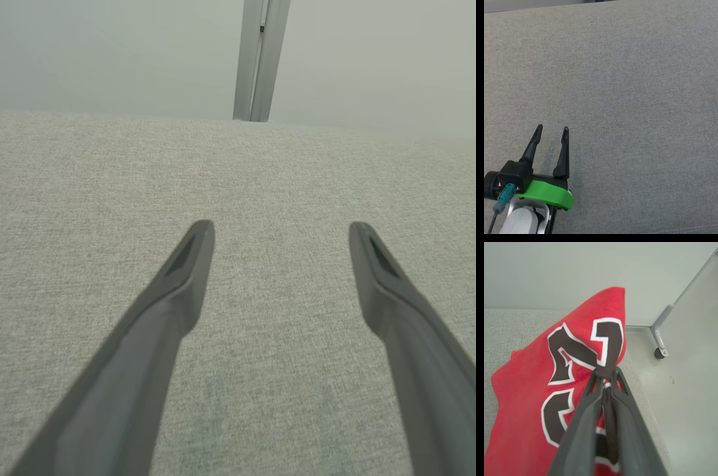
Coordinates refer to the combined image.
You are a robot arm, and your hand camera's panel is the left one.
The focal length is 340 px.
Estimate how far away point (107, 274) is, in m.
0.179
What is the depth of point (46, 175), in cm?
23.7
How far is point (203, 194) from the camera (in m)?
0.247
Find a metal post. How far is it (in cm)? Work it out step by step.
Pixel: (263, 43)
Endpoints: (240, 43), (281, 49)
Size in pixels = √((281 - 240)² + (49 - 43)²) = 41 px
True size ≈ 7.6 cm
Depth = focal length × true size / size in pixels = 340 × 7.6 / 41 = 63.0 cm
